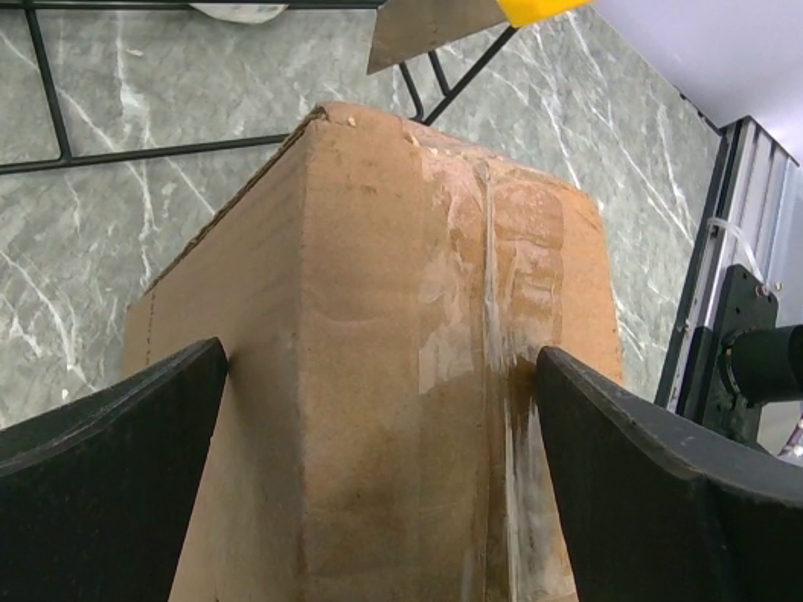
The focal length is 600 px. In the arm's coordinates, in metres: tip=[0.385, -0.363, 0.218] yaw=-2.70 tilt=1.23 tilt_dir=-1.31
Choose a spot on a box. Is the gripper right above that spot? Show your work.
Box: at (383, 284)
Spot straight below the gripper: (376, 358)
Gap right in the picture ≈ -0.010 m
Gap up in the picture ≈ 0.011 m
Picture right, in the arm's axes = (cos(yaw), sin(yaw)) = (cos(-2.70), sin(-2.70)) = (-0.904, -0.427)
Picture up, in the arm's axes = (-sin(yaw), cos(yaw)) = (0.427, -0.904)
Move = gap right × picture right + gap up × picture up = -0.010 × (-0.904, -0.427) + 0.011 × (0.427, -0.904) = (0.014, -0.006) m
Goal = tip + move = (0.385, -0.363) + (0.014, -0.006) = (0.399, -0.369) m
Distance to move = √(0.014² + (-0.006)²) = 0.015 m
Lined up (within 0.02 m)? 0.015 < 0.02, so yes
